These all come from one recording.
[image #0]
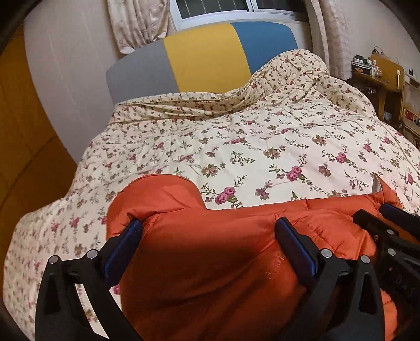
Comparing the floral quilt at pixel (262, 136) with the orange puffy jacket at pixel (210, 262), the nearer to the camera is the orange puffy jacket.
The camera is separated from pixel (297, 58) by 63.4 centimetres.
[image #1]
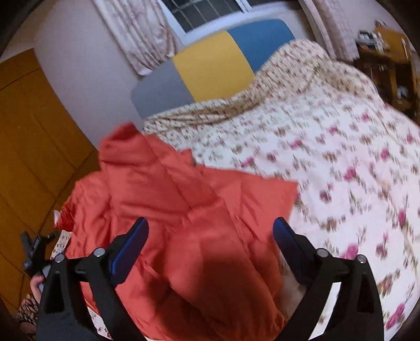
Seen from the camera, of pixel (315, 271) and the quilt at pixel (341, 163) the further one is the quilt at pixel (341, 163).
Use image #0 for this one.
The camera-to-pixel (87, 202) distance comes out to 27.5 centimetres.
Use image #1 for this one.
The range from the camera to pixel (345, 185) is 17.4 centimetres.
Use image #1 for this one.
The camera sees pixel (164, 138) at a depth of 95.4 centimetres.
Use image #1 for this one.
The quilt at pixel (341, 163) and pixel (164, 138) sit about 92.5 centimetres from each other.
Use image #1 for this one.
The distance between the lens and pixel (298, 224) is 18.2 centimetres.
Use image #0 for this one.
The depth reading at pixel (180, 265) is 9.1 centimetres.
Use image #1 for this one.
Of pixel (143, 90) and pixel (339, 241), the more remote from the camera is pixel (143, 90).
